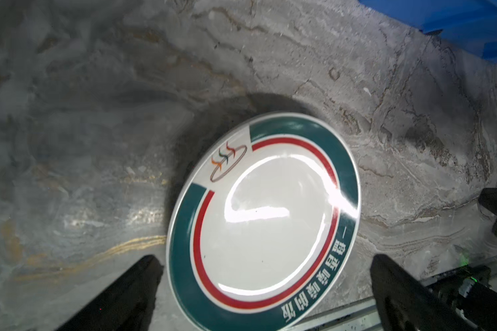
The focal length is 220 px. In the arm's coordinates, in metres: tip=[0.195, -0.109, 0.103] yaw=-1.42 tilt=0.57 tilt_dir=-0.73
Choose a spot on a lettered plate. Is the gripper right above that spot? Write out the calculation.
Lettered plate: at (265, 216)
Spot straight below the gripper: (214, 200)
Offset right in the image ≈ 0.045 m
Offset up in the image ≈ -0.023 m
Image right, in the arm's axes = (cos(yaw), sin(yaw)) = (cos(-1.42), sin(-1.42)) = (0.150, -0.989)
Image up, in the arm's axes = (-sin(yaw), cos(yaw)) = (0.989, 0.150)
Move = offset right × image right + offset up × image up = 0.045 × (0.150, -0.989) + (-0.023) × (0.989, 0.150) = (-0.016, -0.048) m
Target = tip + move = (0.195, -0.109) + (-0.016, -0.048) = (0.179, -0.157) m
Distance to move = √((-0.016)² + (-0.048)²) = 0.051 m
Lined up (within 0.02 m)? 0.051 ≥ 0.02, so no
